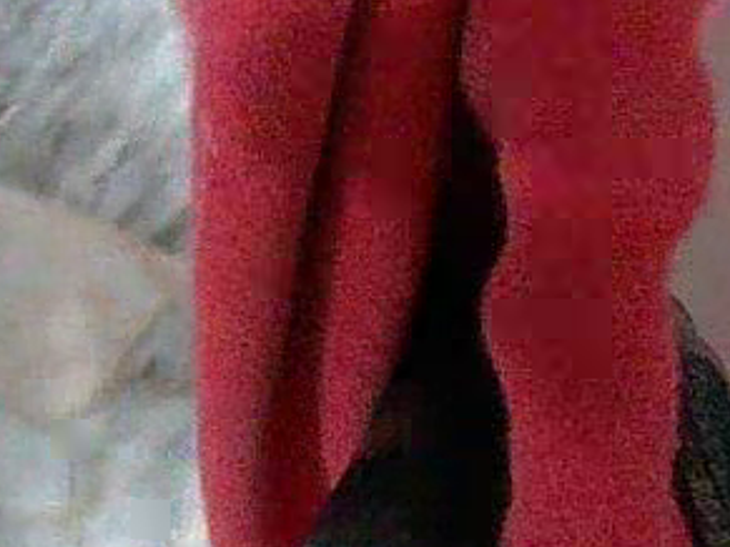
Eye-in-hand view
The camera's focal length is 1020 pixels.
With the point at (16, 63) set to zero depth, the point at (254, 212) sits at -103.1 cm.
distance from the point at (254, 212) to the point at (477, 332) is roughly 1.8 cm
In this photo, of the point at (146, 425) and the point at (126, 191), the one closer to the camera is the point at (146, 425).
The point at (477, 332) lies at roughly 7.4 cm from the camera.
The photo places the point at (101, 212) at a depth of 97.8 cm.
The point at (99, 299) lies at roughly 92.5 cm from the camera.
